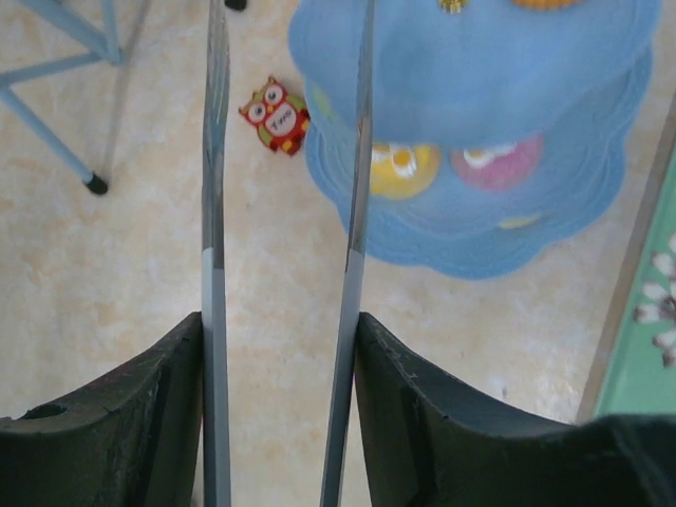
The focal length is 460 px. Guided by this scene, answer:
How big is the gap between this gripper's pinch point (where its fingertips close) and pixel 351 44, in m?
0.143

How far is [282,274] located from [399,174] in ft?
0.610

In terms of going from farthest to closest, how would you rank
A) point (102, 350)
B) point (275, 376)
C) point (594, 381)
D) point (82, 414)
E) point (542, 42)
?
1. point (102, 350)
2. point (275, 376)
3. point (594, 381)
4. point (542, 42)
5. point (82, 414)

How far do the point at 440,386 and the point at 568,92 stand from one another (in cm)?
15.9

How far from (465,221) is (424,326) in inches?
5.17

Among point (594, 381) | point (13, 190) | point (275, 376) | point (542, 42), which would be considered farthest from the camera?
point (13, 190)

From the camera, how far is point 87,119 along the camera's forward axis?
502 mm

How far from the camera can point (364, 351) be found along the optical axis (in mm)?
121

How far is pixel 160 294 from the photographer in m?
0.466

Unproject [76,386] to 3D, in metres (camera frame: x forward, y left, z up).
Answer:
(0.482, 0.293, -0.148)

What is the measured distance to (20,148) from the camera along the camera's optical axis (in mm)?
522

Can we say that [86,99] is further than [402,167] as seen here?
Yes

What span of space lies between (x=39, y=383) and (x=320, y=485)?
34.3cm

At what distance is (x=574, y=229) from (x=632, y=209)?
2.06 inches

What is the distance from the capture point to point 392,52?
0.217 m

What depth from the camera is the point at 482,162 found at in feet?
0.918

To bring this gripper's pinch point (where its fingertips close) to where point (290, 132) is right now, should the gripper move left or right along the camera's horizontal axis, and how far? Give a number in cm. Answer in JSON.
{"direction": "left", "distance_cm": 2.7}

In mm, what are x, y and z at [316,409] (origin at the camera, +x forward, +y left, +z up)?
(423, 21, -145)

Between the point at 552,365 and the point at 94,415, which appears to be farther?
the point at 552,365

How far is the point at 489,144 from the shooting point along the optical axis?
0.668 feet

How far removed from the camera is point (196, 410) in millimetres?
113

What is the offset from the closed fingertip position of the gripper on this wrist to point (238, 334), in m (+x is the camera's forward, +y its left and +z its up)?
(0.297, 0.081, -0.058)

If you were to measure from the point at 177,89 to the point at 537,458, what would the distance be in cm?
51.1

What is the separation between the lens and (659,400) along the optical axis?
36.3cm

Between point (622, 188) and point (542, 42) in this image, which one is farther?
point (622, 188)

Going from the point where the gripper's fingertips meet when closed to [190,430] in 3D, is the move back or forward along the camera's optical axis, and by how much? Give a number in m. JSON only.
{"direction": "back", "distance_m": 0.042}

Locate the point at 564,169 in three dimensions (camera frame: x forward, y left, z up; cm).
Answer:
(28.9, -13.6, 5.1)
